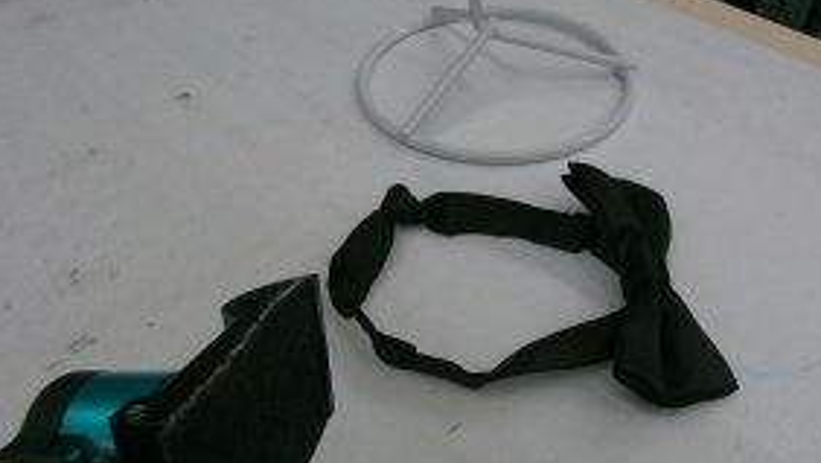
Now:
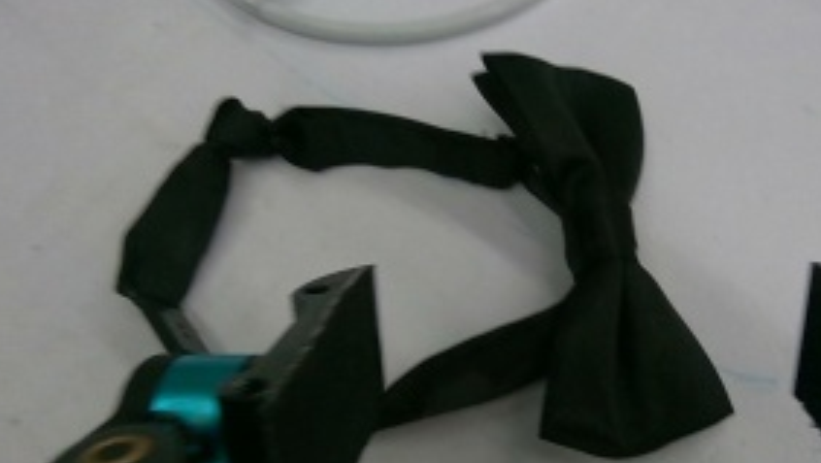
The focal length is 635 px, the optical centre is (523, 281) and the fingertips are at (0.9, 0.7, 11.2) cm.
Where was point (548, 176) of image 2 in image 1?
[610, 237]
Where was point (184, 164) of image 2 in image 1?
[367, 221]
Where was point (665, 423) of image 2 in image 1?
[691, 389]
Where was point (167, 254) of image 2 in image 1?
[357, 273]
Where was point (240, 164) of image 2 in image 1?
[399, 227]
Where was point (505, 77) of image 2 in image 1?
[584, 175]
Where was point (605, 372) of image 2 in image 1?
[652, 347]
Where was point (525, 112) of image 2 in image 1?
[596, 196]
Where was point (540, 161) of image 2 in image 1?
[605, 227]
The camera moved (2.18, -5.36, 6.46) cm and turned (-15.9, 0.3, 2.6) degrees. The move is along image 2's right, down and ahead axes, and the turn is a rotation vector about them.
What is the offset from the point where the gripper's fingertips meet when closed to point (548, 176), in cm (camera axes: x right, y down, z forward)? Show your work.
Match in image 1: (610, 237)
Lens distortion: small
Corrected for the turn = (610, 237) rotated by (15.9, -0.3, -2.6) degrees = (605, 48)
Shift in y = 48 - 176 = -128 px
Pixels from centre = 48 - 281 = -233 px
Depth = (focal length * move down - pixels from centre * move ahead) / shift = (635 * (-5.36) - (-233) * 6.46) / (-128) = (-3403.6 - (-1505.18)) / (-128) = -1898.42 / (-128) = 14.8 cm
Right of the camera = (x - centre x) * depth / focal length = (548 - 523) * 14.8 / 635 = 0.6 cm
Down from the camera = (y - centre y) * depth / focal length = (176 - 281) * 14.8 / 635 = -2.4 cm
From the fingertips = (right, down, depth) - fingertips = (0.6, -2.4, 14.8) - (0.9, 0.7, 11.2) = (-0.3, -3.1, 3.6) cm
Between the fingers? no
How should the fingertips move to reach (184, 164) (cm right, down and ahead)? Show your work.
Match in image 1: (367, 221)
Lens distortion: small
Corrected for the turn = (367, 221) rotated by (15.9, -0.3, -2.6) degrees = (346, 41)
Shift in x = 346 - 184 = 162 px
Pixels from centre = 346 - 523 = -177 px
Depth = (focal length * move right - pixels from centre * move ahead) / shift = (635 * 2.18 - (-177) * 6.46) / 162 = (1384.3 - (-1143.42)) / 162 = 2527.72 / 162 = 15.6 cm
Right of the camera = (x - centre x) * depth / focal length = (184 - 523) * 15.6 / 635 = -8.3 cm
Down from the camera = (y - centre y) * depth / focal length = (164 - 281) * 15.6 / 635 = -2.9 cm
From the fingertips = (right, down, depth) - fingertips = (-8.3, -2.9, 15.6) - (0.9, 0.7, 11.2) = (-9.2, -3.6, 4.4) cm
Between the fingers? no
